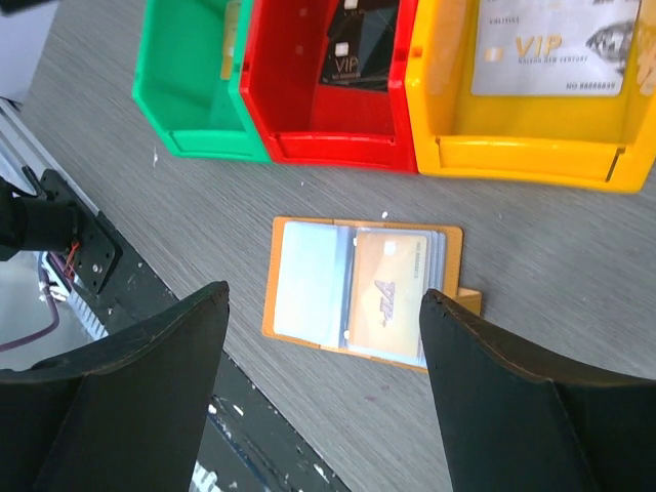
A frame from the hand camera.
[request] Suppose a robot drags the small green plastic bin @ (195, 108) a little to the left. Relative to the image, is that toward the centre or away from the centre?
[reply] Away from the centre.
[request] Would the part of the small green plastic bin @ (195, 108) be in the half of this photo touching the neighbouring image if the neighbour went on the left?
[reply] Yes.
